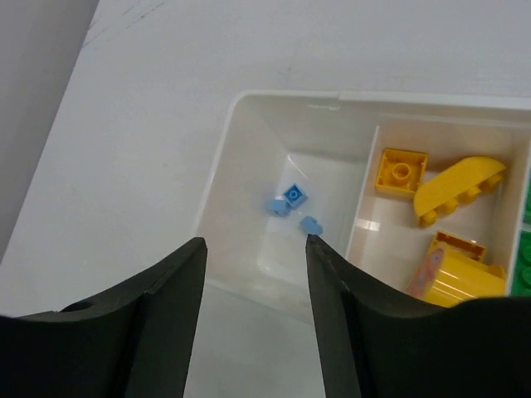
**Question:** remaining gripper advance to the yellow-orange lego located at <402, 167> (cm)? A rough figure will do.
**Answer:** 10 cm

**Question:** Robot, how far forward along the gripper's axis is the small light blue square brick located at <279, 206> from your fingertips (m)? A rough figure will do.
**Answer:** 0.11 m

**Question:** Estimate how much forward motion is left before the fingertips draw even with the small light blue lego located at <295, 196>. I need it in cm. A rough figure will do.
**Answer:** 11 cm

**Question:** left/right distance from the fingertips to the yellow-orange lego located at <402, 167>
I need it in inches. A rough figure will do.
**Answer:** right: 4 in

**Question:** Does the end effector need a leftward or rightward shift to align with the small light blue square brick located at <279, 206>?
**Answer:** right

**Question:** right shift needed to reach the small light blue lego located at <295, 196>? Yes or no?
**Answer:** yes

